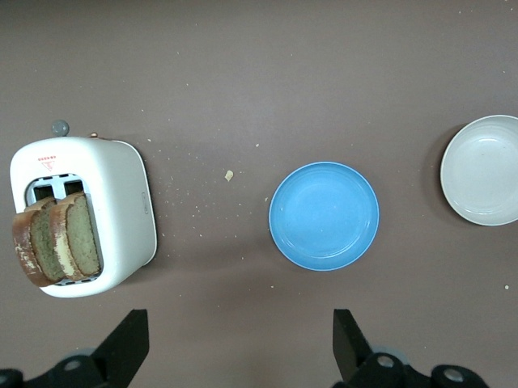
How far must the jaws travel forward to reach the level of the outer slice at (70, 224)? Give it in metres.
about 0.213 m
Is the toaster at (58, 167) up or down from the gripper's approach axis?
up
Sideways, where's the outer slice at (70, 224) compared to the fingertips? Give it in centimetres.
left by 22.0 cm
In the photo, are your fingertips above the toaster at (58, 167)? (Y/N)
N
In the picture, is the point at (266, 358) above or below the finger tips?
below
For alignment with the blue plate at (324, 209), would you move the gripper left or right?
right
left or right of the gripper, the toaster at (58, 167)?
left
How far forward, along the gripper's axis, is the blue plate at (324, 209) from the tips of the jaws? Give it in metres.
about 0.416 m
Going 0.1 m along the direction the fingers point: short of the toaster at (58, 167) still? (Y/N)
Y
